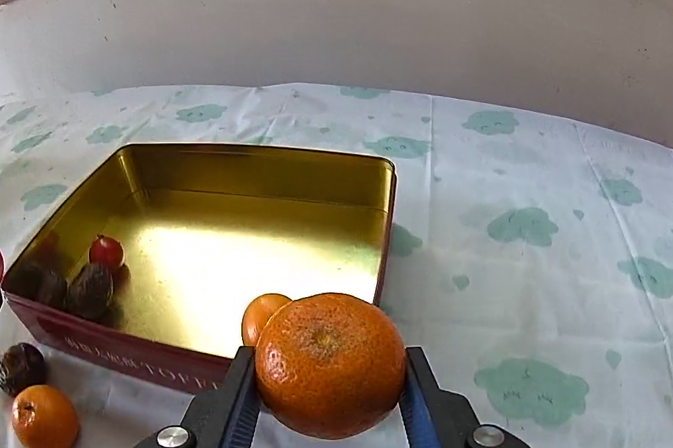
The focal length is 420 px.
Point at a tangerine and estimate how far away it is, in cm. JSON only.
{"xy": [332, 364], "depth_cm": 9.9}
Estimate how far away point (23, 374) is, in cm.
19.8
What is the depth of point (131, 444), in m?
0.190
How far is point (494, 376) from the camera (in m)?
0.216
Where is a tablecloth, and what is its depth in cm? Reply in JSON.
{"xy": [601, 333], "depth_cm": 23.1}
